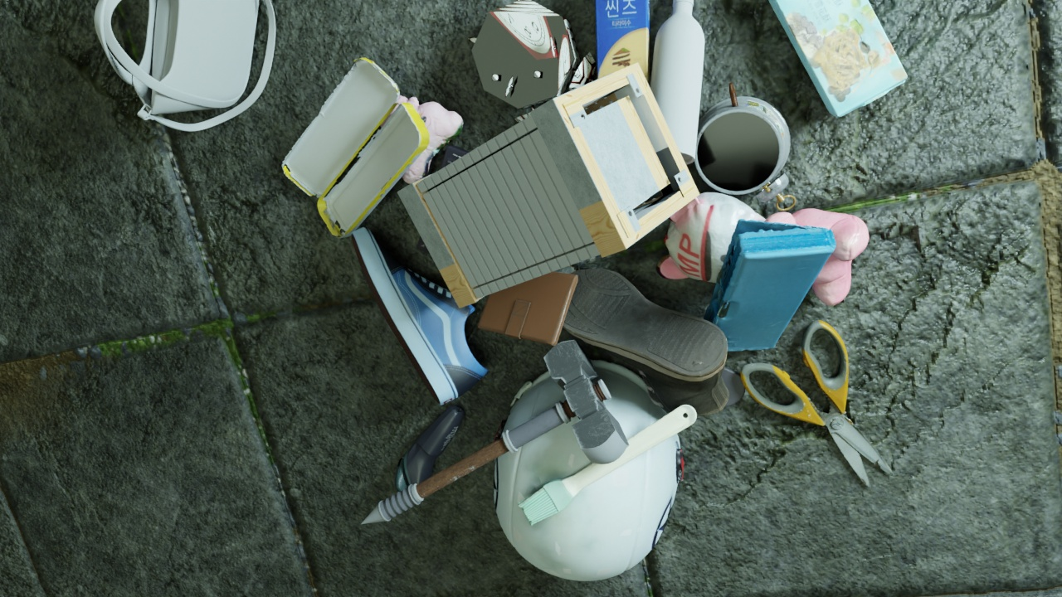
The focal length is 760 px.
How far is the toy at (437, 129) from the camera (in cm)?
89.5
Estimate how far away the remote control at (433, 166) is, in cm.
92.9
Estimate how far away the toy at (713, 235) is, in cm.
82.3
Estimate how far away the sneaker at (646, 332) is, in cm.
88.3
